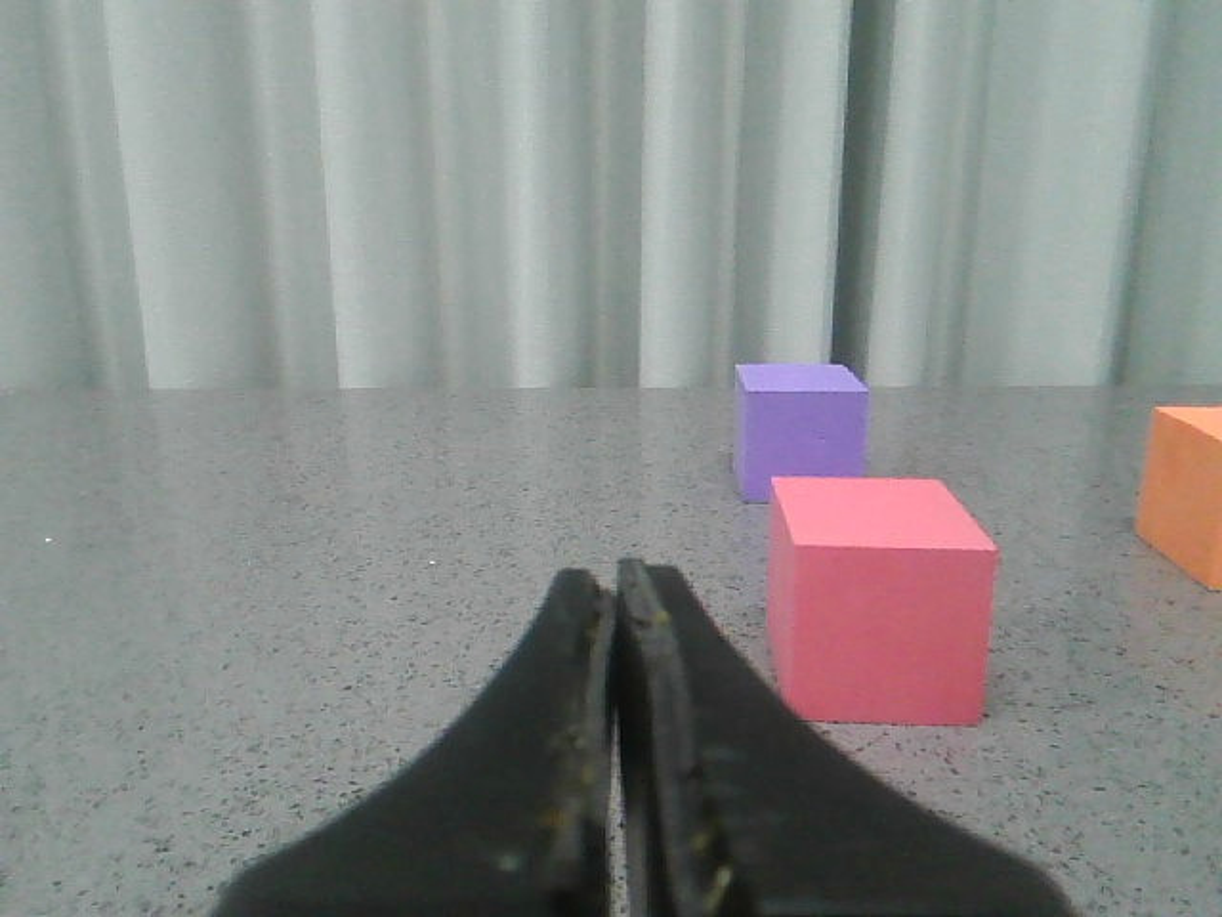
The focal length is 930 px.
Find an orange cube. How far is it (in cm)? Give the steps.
Pixel: (1180, 486)
Edge pixels: (1179, 407), (1179, 564)
Apparent size = 564 - 407 = 157 px
True size ~ 6.8 cm
Distance from the camera = focal length * true size / apparent size = 930 * 6.8 / 157 = 40.3 cm
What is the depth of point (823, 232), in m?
0.689
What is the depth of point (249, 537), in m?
0.443
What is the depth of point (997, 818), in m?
0.254
